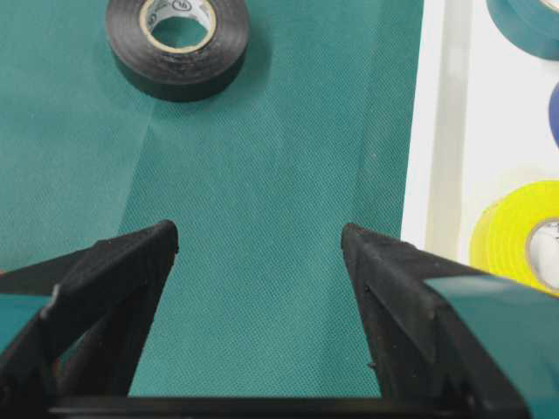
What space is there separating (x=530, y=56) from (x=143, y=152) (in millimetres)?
220

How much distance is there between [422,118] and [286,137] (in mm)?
69

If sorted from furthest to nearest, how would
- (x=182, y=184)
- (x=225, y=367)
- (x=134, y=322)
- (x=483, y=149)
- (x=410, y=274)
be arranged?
1. (x=483, y=149)
2. (x=182, y=184)
3. (x=225, y=367)
4. (x=134, y=322)
5. (x=410, y=274)

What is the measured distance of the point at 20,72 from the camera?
28.0cm

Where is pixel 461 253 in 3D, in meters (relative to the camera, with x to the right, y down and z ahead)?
(0.091, 0.018, 0.280)

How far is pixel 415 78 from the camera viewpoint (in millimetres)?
307

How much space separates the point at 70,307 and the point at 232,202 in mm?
187

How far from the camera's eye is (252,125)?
288 millimetres

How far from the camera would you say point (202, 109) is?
11.28 inches

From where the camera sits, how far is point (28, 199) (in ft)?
0.861

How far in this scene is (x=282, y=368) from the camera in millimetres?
254

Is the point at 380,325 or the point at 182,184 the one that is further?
the point at 182,184

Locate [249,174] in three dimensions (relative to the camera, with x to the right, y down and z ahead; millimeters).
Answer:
(-13, -22, 280)

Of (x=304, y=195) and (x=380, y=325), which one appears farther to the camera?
(x=304, y=195)

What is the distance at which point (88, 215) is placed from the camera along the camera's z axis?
26.4cm

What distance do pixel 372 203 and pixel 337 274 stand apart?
1.61 inches

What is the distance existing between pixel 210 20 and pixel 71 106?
0.265 feet

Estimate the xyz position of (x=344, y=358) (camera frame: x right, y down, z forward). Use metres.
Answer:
(0.031, 0.064, 0.259)

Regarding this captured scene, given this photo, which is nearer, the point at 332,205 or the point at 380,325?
the point at 380,325

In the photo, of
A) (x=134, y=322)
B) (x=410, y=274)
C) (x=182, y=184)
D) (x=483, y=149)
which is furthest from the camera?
(x=483, y=149)

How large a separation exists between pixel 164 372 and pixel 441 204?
15.6 centimetres

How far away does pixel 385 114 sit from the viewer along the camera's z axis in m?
0.299

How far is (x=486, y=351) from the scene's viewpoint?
0.259 ft
